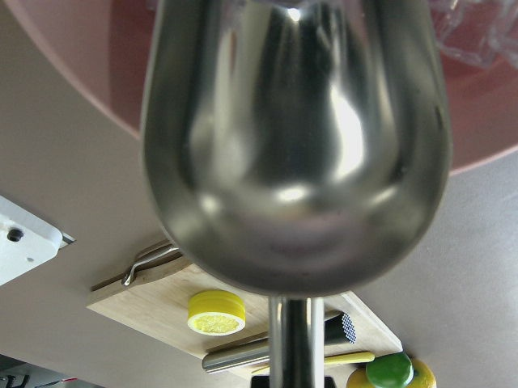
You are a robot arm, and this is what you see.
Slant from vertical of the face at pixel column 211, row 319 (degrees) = 90
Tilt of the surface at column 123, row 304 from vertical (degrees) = 90
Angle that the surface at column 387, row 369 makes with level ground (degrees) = 69
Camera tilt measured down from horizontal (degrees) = 43
